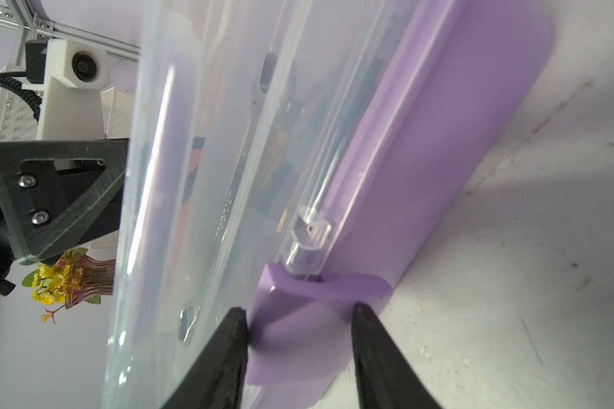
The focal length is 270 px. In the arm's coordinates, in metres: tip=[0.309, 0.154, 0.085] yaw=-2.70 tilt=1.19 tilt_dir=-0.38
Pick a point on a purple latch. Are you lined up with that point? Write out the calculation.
Purple latch: at (300, 332)
Where the gripper would land if lowered straight down: (299, 323)
Gap right in the picture ≈ 0.003 m
Gap up in the picture ≈ -0.003 m
Picture right, in the arm's axes = (cos(yaw), sin(yaw)) = (cos(-2.70), sin(-2.70)) = (-0.904, -0.427)
Picture up, in the arm's axes = (-sin(yaw), cos(yaw)) = (0.427, -0.904)
Move = gap right × picture right + gap up × picture up = 0.003 × (-0.904, -0.427) + (-0.003) × (0.427, -0.904) = (-0.004, 0.001) m
New position = tip + move = (0.309, 0.154) + (-0.004, 0.001) = (0.305, 0.155) m
Length of the move = √((-0.004)² + 0.001²) = 0.004 m
Lined up (within 0.02 m)? 0.004 < 0.02, so yes
